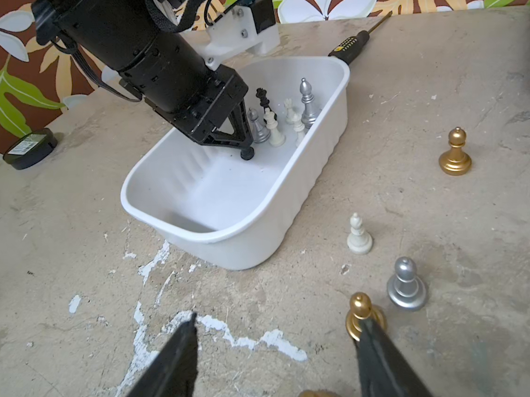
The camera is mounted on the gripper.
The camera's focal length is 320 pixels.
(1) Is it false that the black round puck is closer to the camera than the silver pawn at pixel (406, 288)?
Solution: yes
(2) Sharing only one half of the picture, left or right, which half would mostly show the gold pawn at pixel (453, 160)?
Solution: right
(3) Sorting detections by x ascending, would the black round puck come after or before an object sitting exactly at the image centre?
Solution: before
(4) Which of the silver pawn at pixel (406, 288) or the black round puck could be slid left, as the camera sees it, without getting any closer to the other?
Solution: the black round puck
